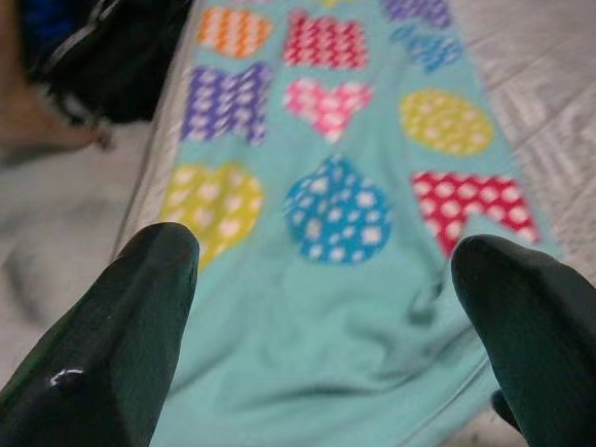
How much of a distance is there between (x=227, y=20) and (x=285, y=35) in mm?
95

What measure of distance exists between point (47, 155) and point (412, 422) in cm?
100.2

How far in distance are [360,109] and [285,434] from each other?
1.351 feet

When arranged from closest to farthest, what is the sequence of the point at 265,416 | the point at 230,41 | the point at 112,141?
the point at 265,416 < the point at 230,41 < the point at 112,141

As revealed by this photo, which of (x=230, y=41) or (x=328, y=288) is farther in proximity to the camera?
(x=230, y=41)

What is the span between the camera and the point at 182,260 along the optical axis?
3.54 inches

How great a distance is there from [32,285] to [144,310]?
2.914 ft

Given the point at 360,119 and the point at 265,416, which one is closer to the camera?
the point at 265,416

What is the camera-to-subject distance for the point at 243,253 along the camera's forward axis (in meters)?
0.39

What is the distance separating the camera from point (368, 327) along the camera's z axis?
0.36 meters

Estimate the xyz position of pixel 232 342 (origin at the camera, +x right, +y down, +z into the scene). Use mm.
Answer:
(-53, 96, 337)

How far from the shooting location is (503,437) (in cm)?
33.4

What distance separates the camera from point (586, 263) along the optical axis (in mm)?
462

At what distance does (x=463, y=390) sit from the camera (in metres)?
0.34

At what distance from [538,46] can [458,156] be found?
1.400 feet

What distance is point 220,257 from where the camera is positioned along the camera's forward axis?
38.6 cm

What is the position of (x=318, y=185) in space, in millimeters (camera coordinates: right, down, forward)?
(21, -42, 454)

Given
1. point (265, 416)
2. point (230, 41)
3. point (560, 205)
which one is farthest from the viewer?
point (230, 41)

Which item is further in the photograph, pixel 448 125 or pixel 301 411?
pixel 448 125

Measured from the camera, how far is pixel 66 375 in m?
0.06

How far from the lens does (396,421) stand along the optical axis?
317 millimetres

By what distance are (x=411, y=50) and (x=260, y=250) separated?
1.592 feet

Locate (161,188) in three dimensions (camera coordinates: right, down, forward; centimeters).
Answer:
(-14.1, -3.6, 43.0)
